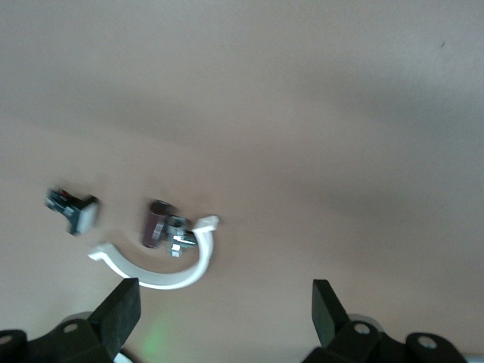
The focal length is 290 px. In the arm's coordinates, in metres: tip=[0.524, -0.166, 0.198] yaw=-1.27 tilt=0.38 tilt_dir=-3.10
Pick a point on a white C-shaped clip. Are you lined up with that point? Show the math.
White C-shaped clip: pixel (153, 280)
Where the gripper would land: (252, 161)
Error right in the image ≈ -0.151 m
Error up in the image ≈ -0.193 m
Image right, in the arm's axes = (cos(yaw), sin(yaw)) = (cos(-1.27), sin(-1.27)) = (0.296, -0.955)
Image up, in the arm's axes = (-sin(yaw), cos(yaw)) = (0.955, 0.296)
Move = error right · image right + error up · image up = -0.151 · (0.296, -0.955) + (-0.193) · (0.955, 0.296) = (-0.229, 0.087) m
Goal = tip + move = (0.524, -0.166) + (-0.229, 0.087) = (0.295, -0.079) m
Length of the move = √((-0.229)² + 0.087²) = 0.245 m
Lined up (within 0.02 m)? 0.245 ≥ 0.02, so no
